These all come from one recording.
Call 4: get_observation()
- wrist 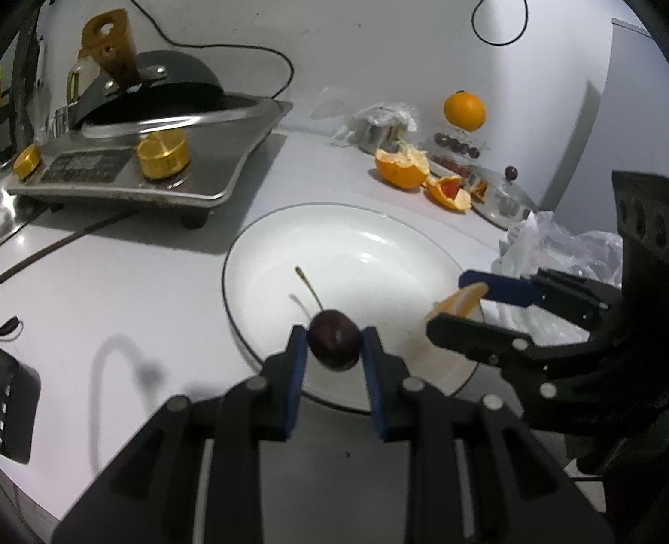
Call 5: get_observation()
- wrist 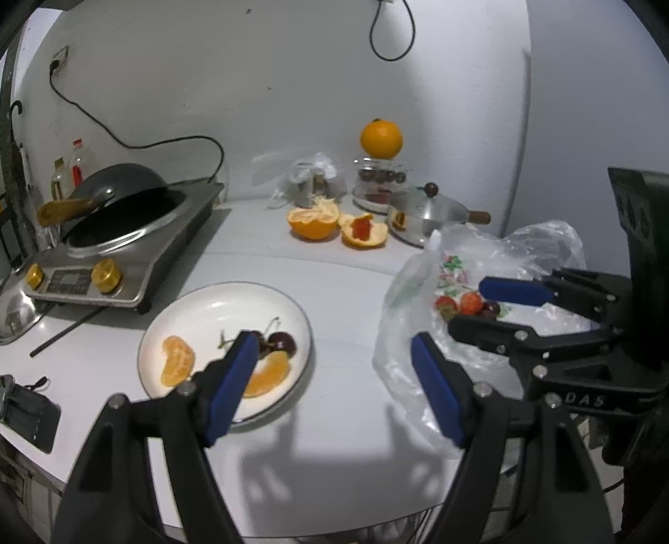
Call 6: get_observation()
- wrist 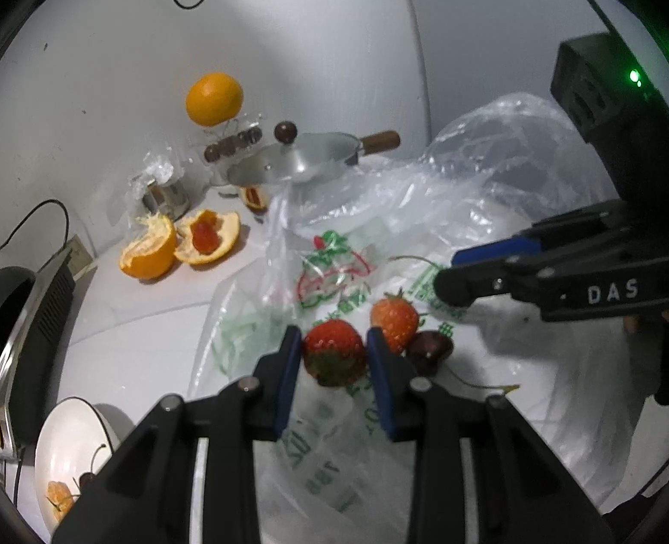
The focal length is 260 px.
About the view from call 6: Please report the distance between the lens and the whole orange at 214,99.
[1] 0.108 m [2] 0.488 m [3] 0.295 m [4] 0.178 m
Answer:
3
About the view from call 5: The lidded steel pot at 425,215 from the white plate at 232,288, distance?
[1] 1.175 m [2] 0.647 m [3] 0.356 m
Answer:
3
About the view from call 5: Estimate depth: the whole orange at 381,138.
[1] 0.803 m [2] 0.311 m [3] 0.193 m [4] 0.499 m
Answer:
4
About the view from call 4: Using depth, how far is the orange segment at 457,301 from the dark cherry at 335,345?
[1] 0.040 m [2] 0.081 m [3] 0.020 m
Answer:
2
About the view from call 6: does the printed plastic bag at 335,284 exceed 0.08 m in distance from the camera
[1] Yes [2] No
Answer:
1
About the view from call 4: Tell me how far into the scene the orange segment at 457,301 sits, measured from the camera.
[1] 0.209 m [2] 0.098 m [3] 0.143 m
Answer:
3
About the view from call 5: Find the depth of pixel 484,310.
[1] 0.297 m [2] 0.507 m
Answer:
1
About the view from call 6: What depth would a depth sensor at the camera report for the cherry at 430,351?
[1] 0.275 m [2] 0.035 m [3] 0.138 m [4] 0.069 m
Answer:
3
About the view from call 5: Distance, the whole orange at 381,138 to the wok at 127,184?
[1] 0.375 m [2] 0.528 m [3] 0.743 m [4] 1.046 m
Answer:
2
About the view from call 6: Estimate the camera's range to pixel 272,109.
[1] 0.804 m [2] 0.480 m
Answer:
2
